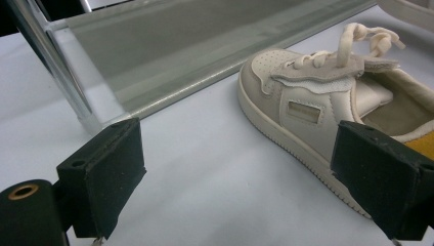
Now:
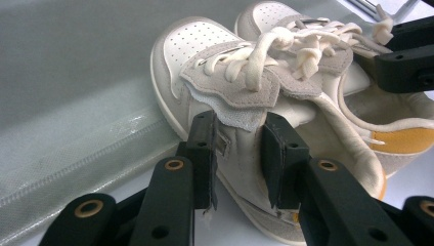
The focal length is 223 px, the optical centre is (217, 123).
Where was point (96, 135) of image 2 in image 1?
[212, 55]
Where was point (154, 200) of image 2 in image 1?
on the gripper
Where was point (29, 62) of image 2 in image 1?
[159, 34]
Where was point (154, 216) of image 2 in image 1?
on the gripper
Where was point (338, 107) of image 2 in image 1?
moved
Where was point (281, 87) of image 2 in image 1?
moved
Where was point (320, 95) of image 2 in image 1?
moved
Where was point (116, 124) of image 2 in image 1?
[221, 50]
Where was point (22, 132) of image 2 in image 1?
[169, 58]
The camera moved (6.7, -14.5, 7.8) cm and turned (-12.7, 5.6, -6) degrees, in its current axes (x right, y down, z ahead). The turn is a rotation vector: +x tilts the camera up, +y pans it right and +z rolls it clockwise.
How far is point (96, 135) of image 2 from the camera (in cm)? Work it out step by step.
Match in image 1: (212, 55)
Lens distortion: small
With the camera's turn undone = (212, 55) rotated by (12.7, -5.6, 6) degrees = (199, -6)
Shift in y = -6 - 135 = -141 px
Pixels from centre = -6 - 123 = -129 px
Depth = (focal length · move down - pixels from centre · move ahead) / shift = (223 · (-14.5) - (-129) · 7.8) / (-141) = (-3233.5 - (-1006.2)) / (-141) = -2227.3 / (-141) = 15.8 cm
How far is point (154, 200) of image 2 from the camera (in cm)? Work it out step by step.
Match in image 1: it moves with the camera, so can't triangulate
Depth by eye ≈ 5.7 cm
